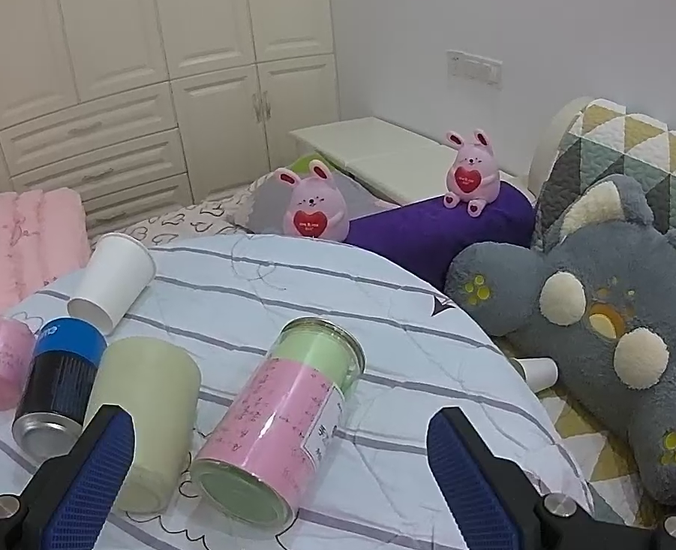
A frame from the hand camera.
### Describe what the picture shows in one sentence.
A gripper reaches over a striped cloth holding a cup and several cylindrical containers, with two rabbit figures, a large plush toy and cabinets beyond.

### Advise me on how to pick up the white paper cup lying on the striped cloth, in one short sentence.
Grip it gently around the sides so that it doesn't get crushed.

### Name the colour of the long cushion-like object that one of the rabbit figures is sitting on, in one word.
Purple

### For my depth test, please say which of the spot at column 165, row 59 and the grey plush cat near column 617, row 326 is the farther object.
The spot at column 165, row 59 is farther.

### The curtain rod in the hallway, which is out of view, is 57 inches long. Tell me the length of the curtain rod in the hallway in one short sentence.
The curtain rod in the hallway is 57 inches long.

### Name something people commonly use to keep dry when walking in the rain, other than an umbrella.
A raincoat

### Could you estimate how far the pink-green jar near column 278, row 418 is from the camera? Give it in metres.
Somewhere near 0.252 m.

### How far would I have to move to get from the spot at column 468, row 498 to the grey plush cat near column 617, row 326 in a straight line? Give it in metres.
Looks like 0.694 m.

